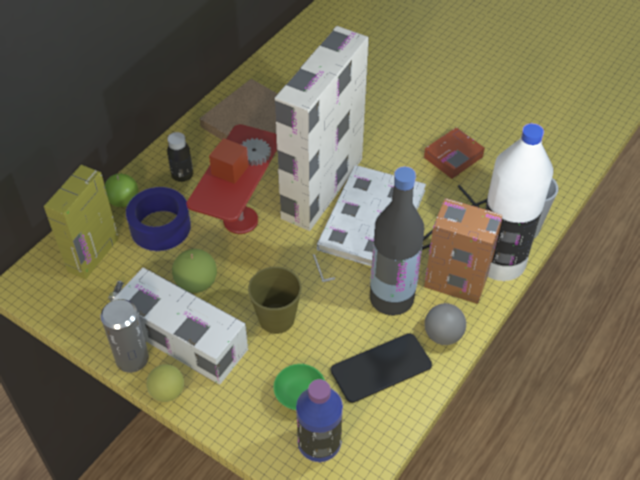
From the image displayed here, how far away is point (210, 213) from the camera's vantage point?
4.831ft

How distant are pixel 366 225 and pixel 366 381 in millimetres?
308

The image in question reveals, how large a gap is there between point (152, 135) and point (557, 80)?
835 mm

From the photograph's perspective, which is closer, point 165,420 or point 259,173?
point 165,420

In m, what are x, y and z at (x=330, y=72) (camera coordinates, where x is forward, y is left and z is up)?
(1.452, -0.017, 0.265)

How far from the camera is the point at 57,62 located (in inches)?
60.57

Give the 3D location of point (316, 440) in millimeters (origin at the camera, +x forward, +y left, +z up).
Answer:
(1294, 5, -283)

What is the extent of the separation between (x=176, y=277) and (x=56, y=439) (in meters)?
0.811

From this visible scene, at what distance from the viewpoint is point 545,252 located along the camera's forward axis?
1594 millimetres

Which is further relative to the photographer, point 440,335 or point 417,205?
point 417,205

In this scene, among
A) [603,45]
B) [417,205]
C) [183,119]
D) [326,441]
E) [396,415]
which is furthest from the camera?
[603,45]

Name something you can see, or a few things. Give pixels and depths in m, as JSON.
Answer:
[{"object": "bowl", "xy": [294, 383], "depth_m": 1.427}]

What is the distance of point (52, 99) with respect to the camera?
157.0 centimetres

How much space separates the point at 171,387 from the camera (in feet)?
4.510

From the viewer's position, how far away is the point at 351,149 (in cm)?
165.5

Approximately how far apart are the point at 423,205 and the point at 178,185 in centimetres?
45.1

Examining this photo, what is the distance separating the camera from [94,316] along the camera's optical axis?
1510 mm

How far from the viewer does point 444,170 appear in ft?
5.592
